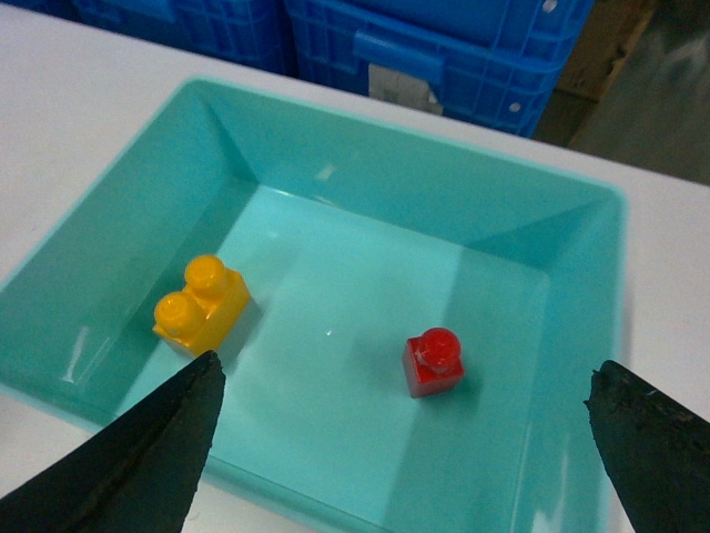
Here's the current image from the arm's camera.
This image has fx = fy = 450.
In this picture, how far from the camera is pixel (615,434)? It's roughly 0.091 m from the lens.
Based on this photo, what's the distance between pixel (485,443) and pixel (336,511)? Estimated: 0.105 m.
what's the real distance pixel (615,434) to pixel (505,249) Around 0.278 m, point to point.
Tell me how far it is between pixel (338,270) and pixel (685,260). ~0.292 m
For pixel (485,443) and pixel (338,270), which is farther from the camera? Pixel (338,270).
